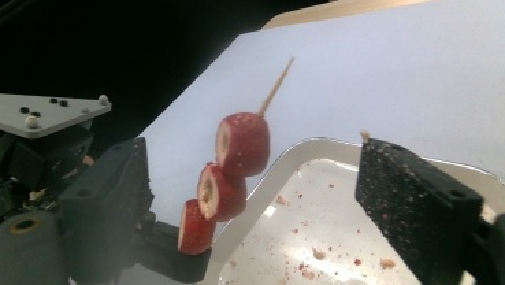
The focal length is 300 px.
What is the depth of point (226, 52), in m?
0.570
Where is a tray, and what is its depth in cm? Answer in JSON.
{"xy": [303, 250], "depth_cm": 19.5}
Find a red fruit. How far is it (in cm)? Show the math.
Position in the image: (196, 228)
Endpoints: (181, 225), (214, 229)
Apparent span = √((214 - 181)² + (229 - 225)²) = 33 px
Actual span ≈ 1.7 cm
Depth = focal length × actual span / apparent span = 300 × 1.7 / 33 = 15.5 cm
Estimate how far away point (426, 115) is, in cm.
22.1
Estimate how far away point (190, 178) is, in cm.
33.3
